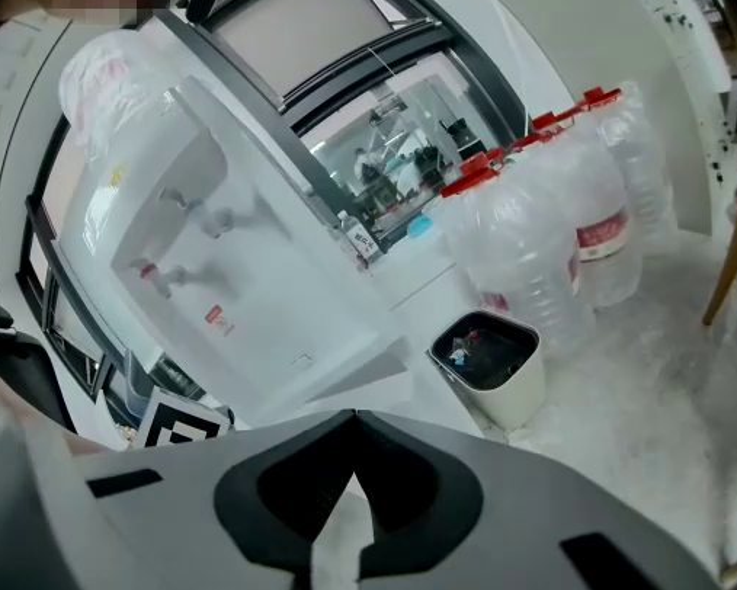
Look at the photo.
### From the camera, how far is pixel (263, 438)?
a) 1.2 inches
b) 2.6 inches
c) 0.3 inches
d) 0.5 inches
b

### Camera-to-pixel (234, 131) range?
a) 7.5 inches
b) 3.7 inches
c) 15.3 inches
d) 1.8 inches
a

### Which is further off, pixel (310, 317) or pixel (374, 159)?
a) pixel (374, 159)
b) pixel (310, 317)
a

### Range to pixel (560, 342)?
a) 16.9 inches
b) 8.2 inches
a

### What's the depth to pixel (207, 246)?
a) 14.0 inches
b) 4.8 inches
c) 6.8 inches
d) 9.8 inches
d

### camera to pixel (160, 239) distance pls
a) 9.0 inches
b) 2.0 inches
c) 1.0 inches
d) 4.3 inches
a

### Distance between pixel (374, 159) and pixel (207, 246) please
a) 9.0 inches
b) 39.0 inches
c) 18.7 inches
b

